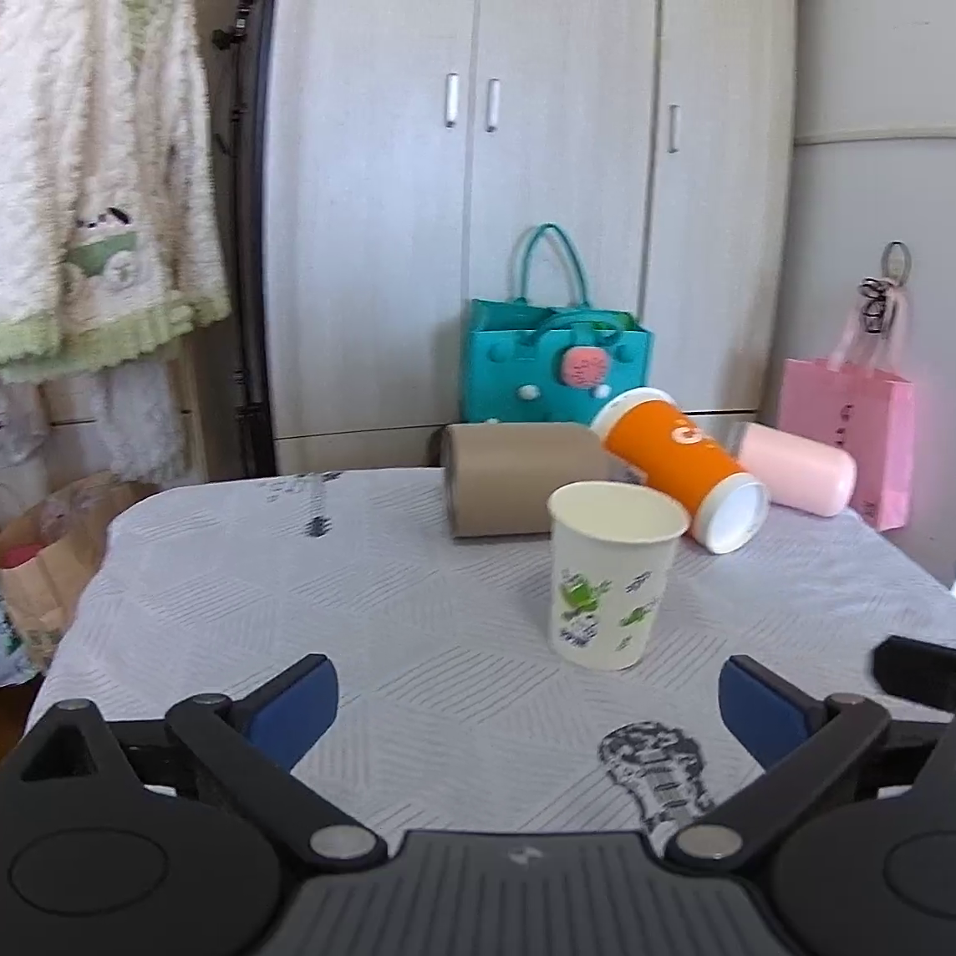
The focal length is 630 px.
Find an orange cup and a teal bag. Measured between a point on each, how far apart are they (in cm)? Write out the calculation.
Orange cup: pixel (641, 428), depth ~ 46.6 cm
Teal bag: pixel (535, 363), depth ~ 93.4 cm
Difference across the image ~ 17.9 cm
Depth difference = 93.4 - 46.6 = 46.8 cm
Distance = sqrt(difference across the image**2 + depth difference**2) = sqrt(17.9**2 + 46.8**2) = 50.1 cm
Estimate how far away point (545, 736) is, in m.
0.273
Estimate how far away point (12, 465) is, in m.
0.981
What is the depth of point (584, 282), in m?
1.052
